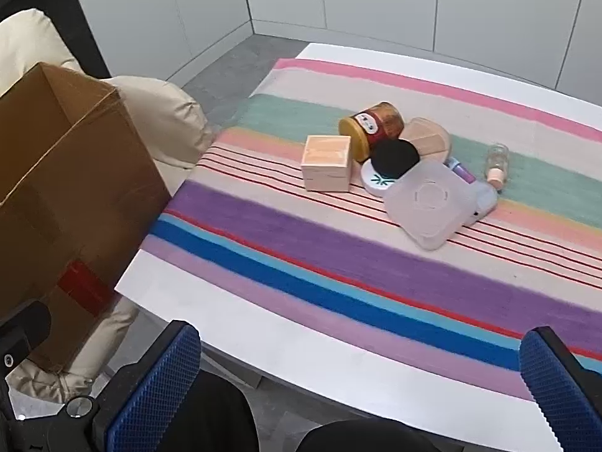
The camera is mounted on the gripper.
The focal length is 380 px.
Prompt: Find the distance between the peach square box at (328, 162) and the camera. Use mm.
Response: 416 mm.

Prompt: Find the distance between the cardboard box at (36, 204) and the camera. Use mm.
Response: 275 mm.

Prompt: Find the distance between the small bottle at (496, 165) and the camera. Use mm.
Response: 437 mm.

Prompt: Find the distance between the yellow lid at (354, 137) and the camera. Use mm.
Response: 445 mm.

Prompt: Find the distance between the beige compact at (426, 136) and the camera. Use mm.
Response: 434 mm.

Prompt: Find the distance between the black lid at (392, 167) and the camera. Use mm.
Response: 434 mm.

